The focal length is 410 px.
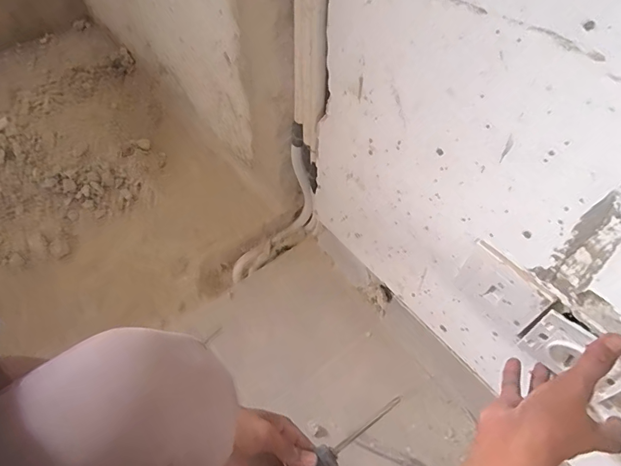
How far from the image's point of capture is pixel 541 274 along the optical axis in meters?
0.405

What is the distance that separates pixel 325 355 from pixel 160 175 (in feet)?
1.867

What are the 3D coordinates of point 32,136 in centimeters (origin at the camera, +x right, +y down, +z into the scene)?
(-61.4, -21.3, 85.3)

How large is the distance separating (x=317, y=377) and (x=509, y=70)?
0.525m

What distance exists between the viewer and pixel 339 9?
1.418ft

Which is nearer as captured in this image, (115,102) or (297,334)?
(297,334)

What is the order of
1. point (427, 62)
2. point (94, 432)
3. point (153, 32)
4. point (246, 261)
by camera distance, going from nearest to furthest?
point (94, 432) → point (427, 62) → point (246, 261) → point (153, 32)

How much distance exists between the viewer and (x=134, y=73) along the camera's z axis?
1.222m

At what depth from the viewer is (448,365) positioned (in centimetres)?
68.5

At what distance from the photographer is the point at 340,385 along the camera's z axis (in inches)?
26.71

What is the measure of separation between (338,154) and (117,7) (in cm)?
89.3

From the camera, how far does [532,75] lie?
1.045 feet

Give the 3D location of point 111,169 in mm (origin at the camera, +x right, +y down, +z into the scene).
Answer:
(-453, -144, 895)

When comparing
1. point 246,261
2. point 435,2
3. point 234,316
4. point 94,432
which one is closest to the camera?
point 94,432

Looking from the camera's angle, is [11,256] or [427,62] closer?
[427,62]

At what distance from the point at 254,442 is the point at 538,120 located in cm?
38.3

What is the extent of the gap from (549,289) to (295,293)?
445 mm

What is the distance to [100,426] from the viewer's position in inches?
8.29

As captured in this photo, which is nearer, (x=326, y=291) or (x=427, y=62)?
(x=427, y=62)

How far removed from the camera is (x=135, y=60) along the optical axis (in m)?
1.220

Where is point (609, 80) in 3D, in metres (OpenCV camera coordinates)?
(0.191, -0.098, 0.282)

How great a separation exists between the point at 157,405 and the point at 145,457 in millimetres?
26

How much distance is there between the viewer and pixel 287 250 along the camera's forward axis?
0.841 m
